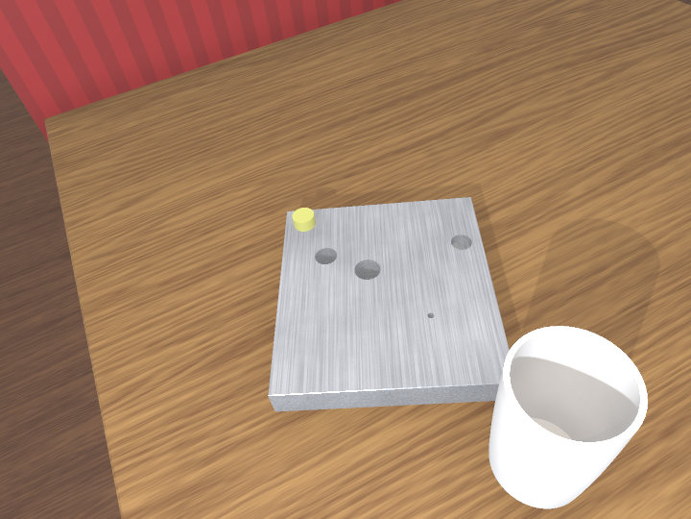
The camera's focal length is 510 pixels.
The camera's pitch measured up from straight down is 42°.
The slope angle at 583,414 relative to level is 87°.
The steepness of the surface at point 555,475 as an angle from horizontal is 89°.
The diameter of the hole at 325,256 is 0.7 inches.
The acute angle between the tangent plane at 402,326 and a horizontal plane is 0°.
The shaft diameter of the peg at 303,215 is 0.7 inches.
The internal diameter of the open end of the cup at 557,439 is 2.2 inches.
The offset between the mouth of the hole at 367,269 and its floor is 0.8 inches.
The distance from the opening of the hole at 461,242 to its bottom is 0.3 inches.
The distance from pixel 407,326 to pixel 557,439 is 5.5 inches.
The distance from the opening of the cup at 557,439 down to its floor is 3.6 inches.
